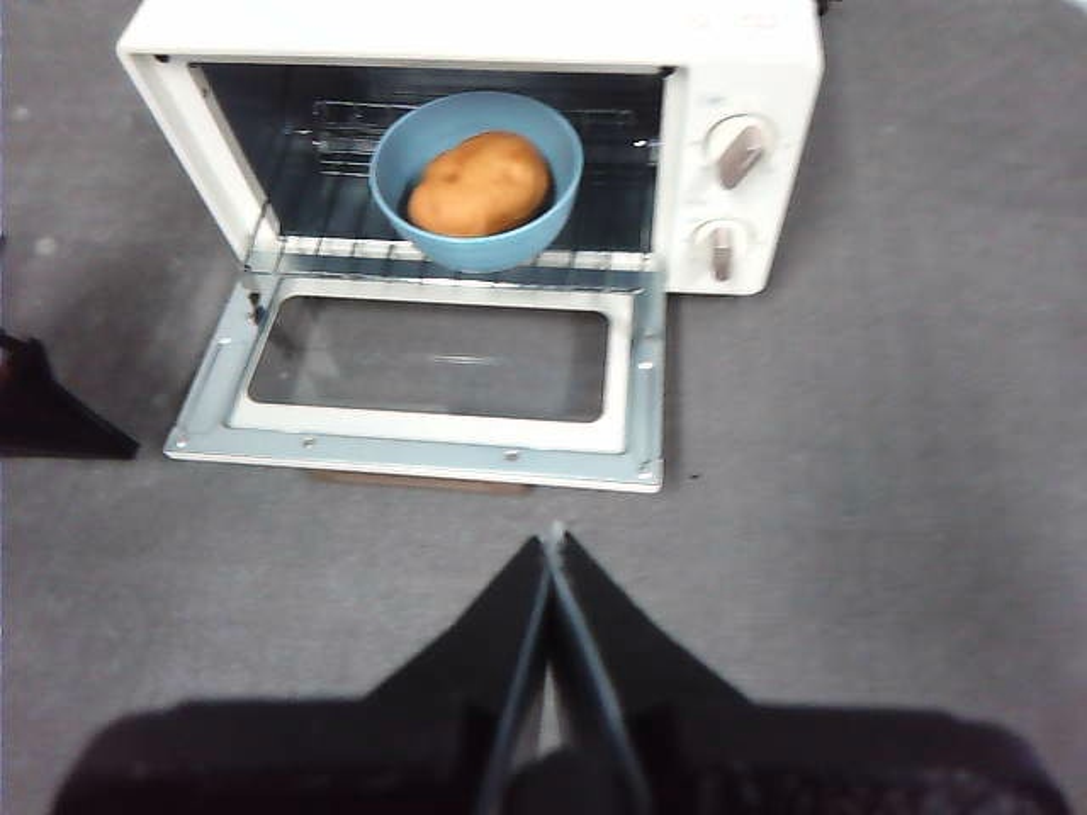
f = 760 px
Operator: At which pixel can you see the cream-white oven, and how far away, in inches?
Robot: (748, 70), 14.5 inches
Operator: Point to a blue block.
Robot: no blue block in view
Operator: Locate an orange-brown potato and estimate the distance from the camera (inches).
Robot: (479, 185), 16.7 inches
